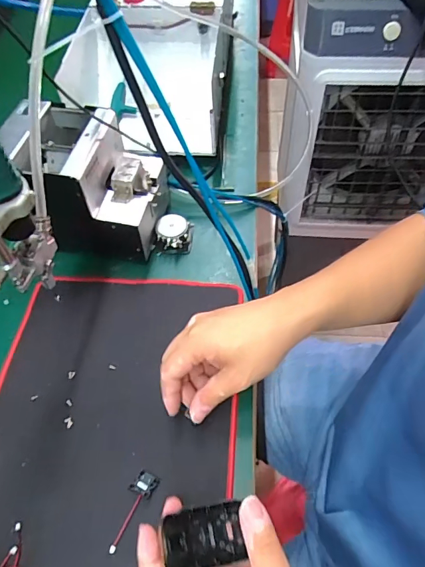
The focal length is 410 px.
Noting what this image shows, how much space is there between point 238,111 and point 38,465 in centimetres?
62.2

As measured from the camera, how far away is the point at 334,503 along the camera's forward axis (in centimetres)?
43.9

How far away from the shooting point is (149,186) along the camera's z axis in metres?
0.53

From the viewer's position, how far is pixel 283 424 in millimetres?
574

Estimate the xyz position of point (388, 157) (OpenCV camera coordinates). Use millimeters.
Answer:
(356, -257, 836)

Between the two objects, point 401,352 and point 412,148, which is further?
point 412,148

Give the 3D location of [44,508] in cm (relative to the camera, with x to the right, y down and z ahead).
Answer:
(-15.9, 21.4, 39.2)

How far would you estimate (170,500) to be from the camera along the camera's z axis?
34.9 centimetres

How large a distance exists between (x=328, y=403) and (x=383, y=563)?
0.715 feet

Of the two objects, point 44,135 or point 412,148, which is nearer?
point 44,135

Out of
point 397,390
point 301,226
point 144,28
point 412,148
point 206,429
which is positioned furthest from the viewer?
point 301,226

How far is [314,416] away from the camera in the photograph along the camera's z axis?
1.840ft

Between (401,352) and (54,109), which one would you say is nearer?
(401,352)

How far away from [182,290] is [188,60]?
442 millimetres

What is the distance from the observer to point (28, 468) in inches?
16.14

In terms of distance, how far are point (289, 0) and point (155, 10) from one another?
1.86m

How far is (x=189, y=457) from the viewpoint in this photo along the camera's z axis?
1.329 feet

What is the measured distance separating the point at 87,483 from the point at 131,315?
189 millimetres

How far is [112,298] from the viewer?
52.1 centimetres

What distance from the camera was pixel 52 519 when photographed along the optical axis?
0.39 metres

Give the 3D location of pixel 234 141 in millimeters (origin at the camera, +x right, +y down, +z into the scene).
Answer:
(36, -238, 688)

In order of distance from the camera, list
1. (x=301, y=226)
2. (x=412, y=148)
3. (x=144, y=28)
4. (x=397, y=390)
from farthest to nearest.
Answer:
(x=301, y=226)
(x=412, y=148)
(x=144, y=28)
(x=397, y=390)

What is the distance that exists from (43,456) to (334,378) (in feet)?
1.21
